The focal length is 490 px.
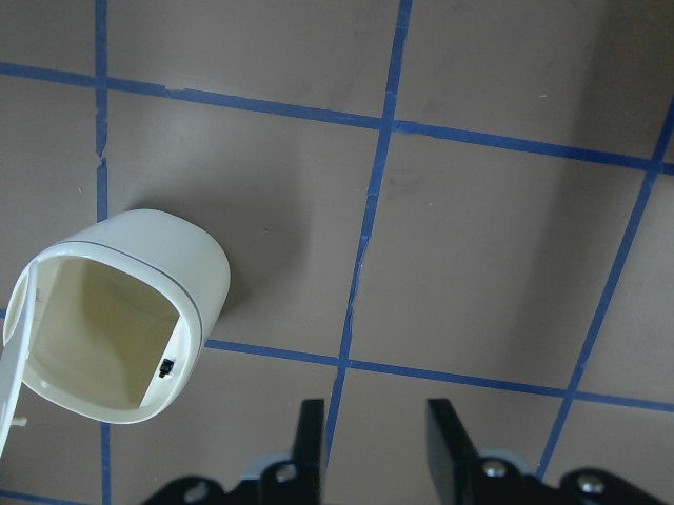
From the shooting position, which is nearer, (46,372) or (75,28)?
(46,372)

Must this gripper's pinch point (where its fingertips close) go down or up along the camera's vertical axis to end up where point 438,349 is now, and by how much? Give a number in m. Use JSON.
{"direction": "down", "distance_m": 0.040}

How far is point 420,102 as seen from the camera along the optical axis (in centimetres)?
40.6

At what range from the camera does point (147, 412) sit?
0.36 m

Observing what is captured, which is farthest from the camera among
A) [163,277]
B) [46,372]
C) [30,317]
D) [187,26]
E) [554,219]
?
[554,219]

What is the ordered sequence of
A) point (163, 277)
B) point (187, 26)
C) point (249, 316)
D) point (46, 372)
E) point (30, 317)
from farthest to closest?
point (249, 316) > point (187, 26) > point (46, 372) > point (163, 277) > point (30, 317)

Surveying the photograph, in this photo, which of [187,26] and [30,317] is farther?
[187,26]

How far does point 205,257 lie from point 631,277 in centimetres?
38.8

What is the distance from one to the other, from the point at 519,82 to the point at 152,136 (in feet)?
1.03

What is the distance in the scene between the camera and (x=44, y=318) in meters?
0.35

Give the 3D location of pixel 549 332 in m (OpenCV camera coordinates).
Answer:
(0.202, 0.082, 0.477)

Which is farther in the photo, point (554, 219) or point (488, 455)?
point (488, 455)

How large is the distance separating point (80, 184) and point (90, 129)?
5.2cm

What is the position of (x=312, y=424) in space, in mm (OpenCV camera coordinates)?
(-9, 50, 139)

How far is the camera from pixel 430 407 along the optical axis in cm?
15.1

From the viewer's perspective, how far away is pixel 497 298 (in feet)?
1.53

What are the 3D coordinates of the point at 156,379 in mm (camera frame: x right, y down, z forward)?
(-137, 95, 357)

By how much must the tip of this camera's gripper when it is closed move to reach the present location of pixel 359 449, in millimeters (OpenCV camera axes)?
(7, 159, 372)

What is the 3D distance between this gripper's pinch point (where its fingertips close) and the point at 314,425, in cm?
3.0

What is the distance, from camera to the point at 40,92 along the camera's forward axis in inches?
16.17

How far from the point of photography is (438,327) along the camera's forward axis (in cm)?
47.8

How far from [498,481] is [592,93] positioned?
1.259ft

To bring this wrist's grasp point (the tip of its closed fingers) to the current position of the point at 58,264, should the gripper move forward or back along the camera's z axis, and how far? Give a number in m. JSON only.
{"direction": "forward", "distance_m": 0.171}

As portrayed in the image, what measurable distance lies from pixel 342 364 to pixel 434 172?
8.39 inches

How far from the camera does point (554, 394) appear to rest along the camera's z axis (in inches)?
19.72

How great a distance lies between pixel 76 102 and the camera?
41.3 centimetres

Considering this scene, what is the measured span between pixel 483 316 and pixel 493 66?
0.747ft
